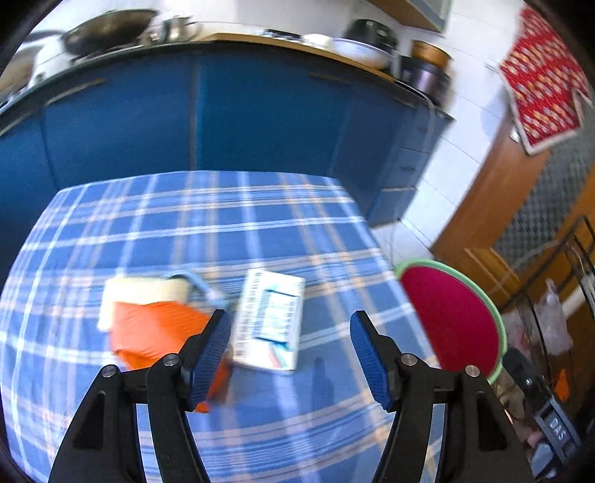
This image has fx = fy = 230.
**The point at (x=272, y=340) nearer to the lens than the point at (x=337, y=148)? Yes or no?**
Yes

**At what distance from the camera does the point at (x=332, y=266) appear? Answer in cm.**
Approx. 26 cm

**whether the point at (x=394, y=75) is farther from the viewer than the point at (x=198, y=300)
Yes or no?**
Yes

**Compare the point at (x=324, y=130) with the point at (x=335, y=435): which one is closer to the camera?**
The point at (x=335, y=435)

